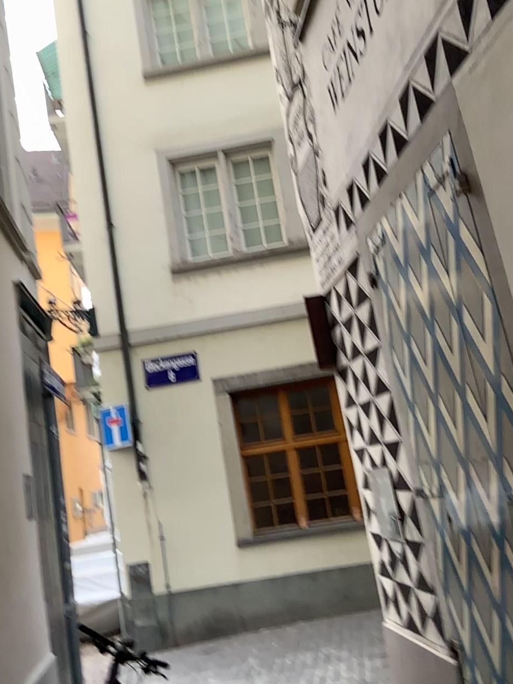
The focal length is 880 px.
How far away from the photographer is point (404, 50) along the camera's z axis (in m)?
3.50

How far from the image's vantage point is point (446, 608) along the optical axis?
4.32 meters

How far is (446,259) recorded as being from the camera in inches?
140

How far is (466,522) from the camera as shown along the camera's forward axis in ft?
12.6

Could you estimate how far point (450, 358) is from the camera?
12.1ft

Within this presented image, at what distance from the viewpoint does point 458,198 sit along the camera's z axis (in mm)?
3291
